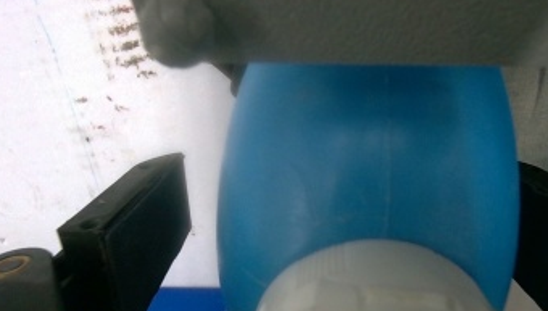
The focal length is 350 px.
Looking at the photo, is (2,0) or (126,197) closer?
(126,197)

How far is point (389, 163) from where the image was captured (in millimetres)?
61

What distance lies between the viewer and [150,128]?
0.279 meters

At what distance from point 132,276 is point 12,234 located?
1.113 ft

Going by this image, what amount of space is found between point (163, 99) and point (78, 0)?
87 millimetres

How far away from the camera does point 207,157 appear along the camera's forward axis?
11.05 inches

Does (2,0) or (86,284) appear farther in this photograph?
(2,0)

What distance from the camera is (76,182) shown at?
12.10 inches

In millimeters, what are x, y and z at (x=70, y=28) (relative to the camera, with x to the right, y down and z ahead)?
(-147, -92, 262)

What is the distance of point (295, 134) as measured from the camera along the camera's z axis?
8.0cm

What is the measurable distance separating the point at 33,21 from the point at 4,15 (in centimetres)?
2.2

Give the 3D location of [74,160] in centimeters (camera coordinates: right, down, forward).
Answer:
(-16.5, 0.4, 30.0)

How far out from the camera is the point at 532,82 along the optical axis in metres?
0.320

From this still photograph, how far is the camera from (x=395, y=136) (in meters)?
0.062

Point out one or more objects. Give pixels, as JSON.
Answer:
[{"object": "white cap", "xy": [374, 305]}]

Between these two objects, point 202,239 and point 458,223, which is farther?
point 202,239

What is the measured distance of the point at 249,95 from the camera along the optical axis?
0.092 meters
